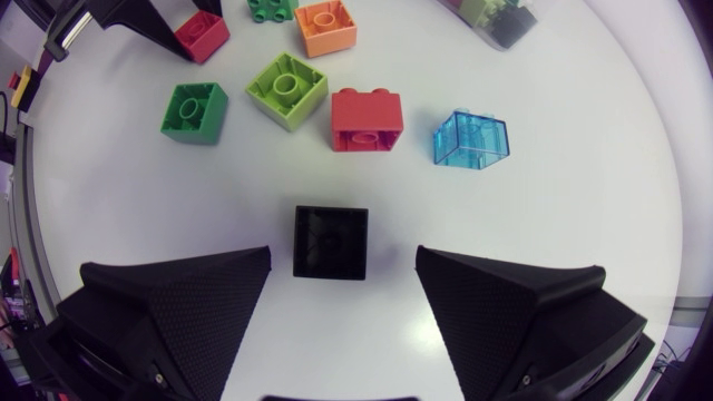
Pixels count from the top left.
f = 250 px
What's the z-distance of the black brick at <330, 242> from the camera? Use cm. It's roughly 11.0 centimetres from the lens.
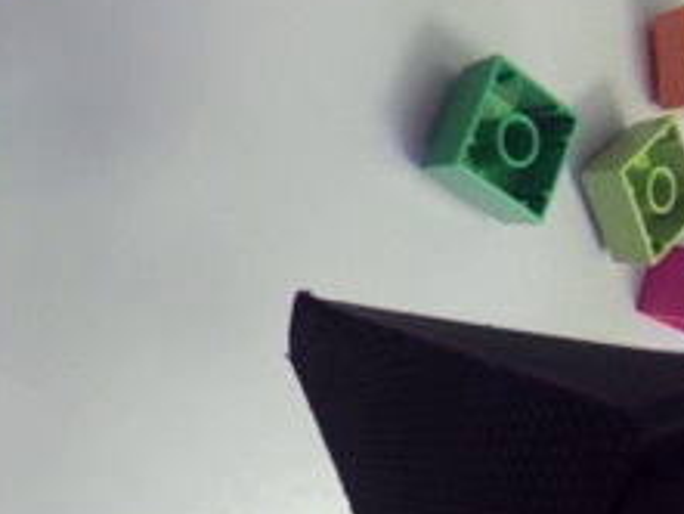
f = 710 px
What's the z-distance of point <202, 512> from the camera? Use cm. It's roughly 17.6 centimetres from the lens.
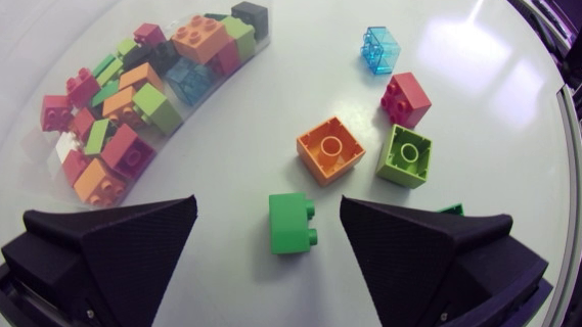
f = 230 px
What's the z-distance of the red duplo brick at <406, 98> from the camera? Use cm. It's roughly 14.4 centimetres from the lens.
